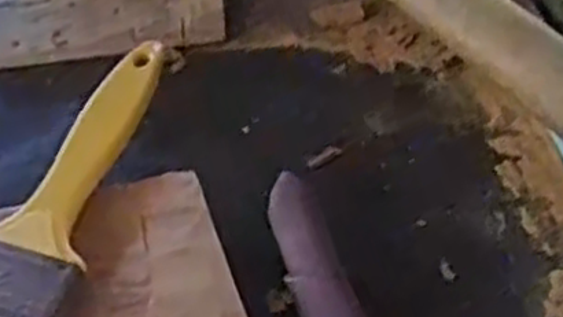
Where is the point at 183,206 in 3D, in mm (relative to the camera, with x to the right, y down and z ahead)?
(-37, 18, 355)

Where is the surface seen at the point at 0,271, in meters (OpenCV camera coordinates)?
(-0.096, 0.039, 0.326)

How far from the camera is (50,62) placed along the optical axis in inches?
16.91

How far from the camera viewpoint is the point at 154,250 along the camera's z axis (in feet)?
1.129

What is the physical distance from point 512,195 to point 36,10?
0.231m

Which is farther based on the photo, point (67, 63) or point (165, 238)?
point (67, 63)

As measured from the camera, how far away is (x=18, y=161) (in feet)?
1.342

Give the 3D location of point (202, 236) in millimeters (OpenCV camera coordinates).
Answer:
(-29, 29, 347)

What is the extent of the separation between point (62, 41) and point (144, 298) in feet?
0.492

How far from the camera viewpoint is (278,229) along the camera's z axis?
14.06 inches

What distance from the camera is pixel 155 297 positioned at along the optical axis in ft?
1.090

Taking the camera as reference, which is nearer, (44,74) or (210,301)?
(210,301)

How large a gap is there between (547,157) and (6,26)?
24.6 cm

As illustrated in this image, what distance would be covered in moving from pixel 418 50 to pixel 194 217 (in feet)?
0.458

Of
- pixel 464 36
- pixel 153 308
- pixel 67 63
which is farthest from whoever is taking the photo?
pixel 67 63

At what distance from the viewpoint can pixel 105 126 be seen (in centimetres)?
36.9

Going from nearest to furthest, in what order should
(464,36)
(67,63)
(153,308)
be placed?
1. (153,308)
2. (464,36)
3. (67,63)

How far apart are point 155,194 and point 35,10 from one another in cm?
13.6

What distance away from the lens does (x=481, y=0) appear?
381 mm

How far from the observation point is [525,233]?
0.371 metres

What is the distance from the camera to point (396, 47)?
434mm

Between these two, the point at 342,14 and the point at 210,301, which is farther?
the point at 342,14

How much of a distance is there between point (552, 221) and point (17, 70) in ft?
0.799
